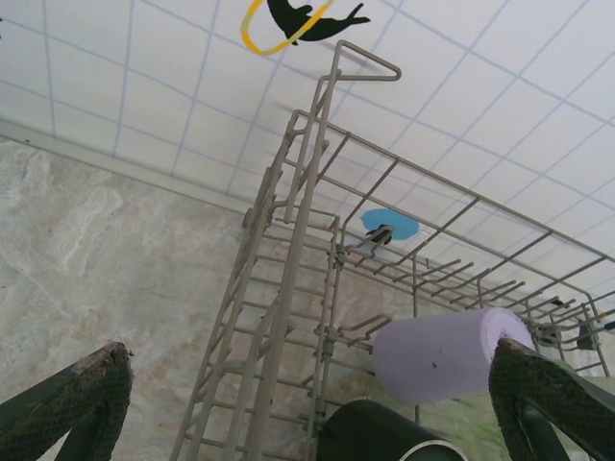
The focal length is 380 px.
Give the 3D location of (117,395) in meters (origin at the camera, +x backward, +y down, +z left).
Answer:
(-0.089, 0.039, 0.045)

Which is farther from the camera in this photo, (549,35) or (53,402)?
(549,35)

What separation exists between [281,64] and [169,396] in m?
0.331

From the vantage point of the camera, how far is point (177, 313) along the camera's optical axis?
380 mm

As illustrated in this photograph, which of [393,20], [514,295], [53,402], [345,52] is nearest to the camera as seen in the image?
[53,402]

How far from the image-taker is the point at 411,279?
1.778 ft

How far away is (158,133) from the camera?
0.449 m

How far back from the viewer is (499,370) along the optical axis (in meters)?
0.092

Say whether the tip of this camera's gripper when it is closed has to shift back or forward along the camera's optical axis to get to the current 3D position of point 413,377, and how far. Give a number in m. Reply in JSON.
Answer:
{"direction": "forward", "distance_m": 0.248}

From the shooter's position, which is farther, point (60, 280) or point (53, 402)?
point (60, 280)

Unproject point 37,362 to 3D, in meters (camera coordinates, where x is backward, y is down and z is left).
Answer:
(-0.311, 0.109, 0.224)

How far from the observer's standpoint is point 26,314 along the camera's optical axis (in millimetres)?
327

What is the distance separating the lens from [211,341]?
0.376 metres

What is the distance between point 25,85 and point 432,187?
1.612 feet

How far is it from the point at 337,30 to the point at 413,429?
34.2 cm

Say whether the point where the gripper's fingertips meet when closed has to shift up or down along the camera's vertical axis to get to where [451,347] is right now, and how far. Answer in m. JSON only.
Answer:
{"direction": "down", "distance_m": 0.062}

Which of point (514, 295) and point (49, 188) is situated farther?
point (514, 295)

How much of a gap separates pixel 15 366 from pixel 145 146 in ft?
0.894

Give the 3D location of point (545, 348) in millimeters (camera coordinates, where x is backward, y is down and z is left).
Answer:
(-532, 165, -341)

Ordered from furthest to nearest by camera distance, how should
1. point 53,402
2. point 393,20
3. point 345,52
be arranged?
1. point 345,52
2. point 393,20
3. point 53,402

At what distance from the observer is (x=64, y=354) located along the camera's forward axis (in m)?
0.321

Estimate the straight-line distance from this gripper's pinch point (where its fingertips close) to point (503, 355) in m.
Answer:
0.046

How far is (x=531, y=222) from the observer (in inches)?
19.51

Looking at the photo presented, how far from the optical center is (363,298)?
1.596ft

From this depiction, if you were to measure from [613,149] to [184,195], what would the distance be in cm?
50.6

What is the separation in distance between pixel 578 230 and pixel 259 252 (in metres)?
0.453

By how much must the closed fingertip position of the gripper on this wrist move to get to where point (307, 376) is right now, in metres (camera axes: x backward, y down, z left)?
(-0.299, 0.118, 0.000)
